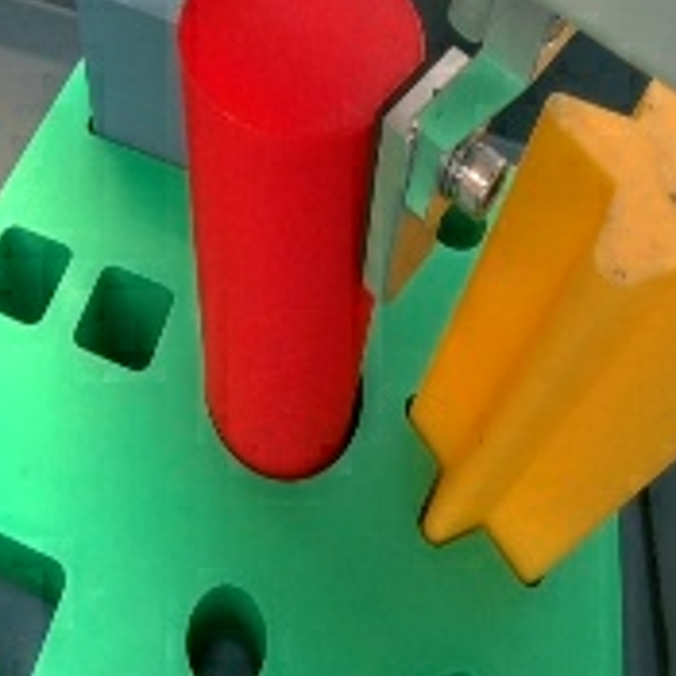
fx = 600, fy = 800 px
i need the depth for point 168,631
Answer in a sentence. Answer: Point 168,631 lies at roughly 16.3 centimeters from the camera.
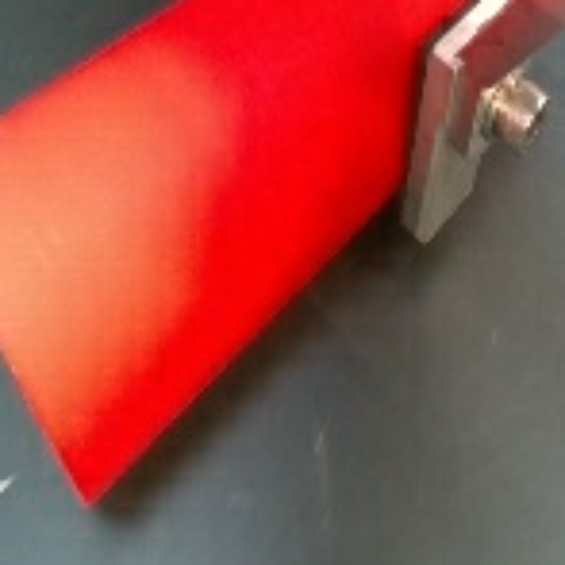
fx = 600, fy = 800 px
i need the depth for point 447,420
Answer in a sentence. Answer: Point 447,420 lies at roughly 12.5 centimeters from the camera.
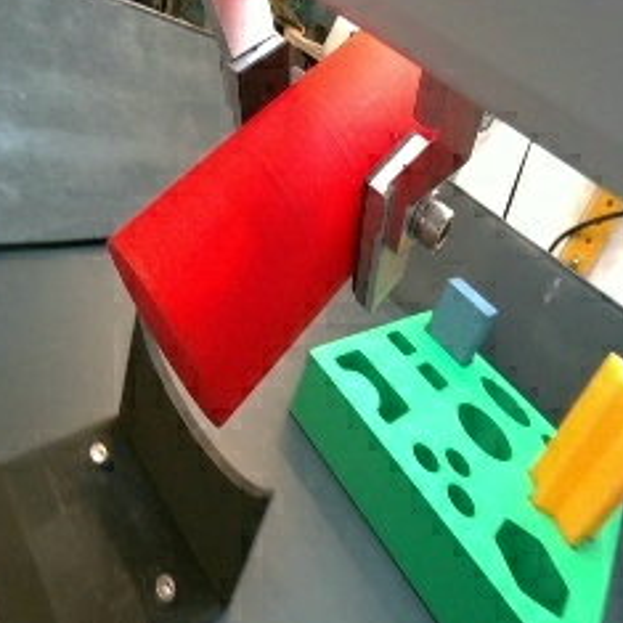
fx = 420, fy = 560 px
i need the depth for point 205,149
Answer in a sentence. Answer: Point 205,149 lies at roughly 51.2 centimeters from the camera.
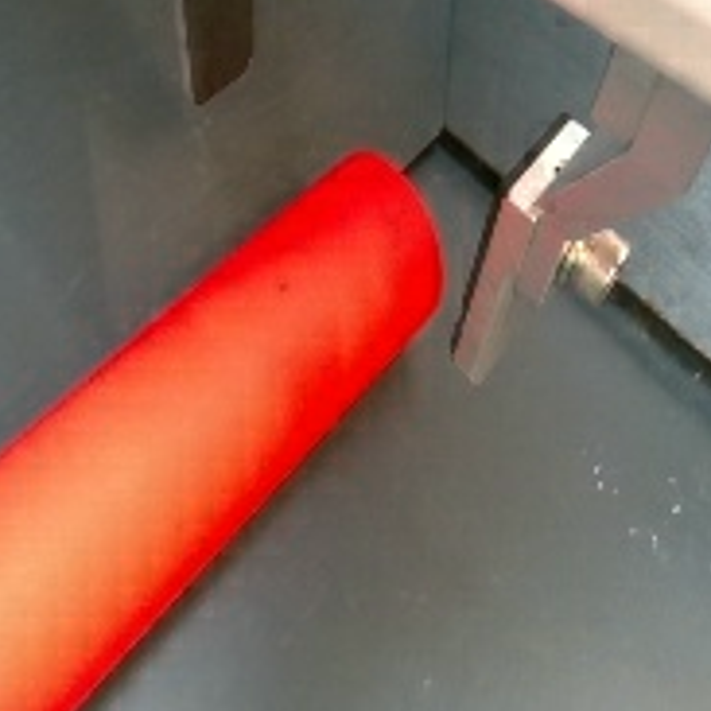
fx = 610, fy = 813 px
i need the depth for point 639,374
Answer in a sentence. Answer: Point 639,374 lies at roughly 22.8 centimeters from the camera.
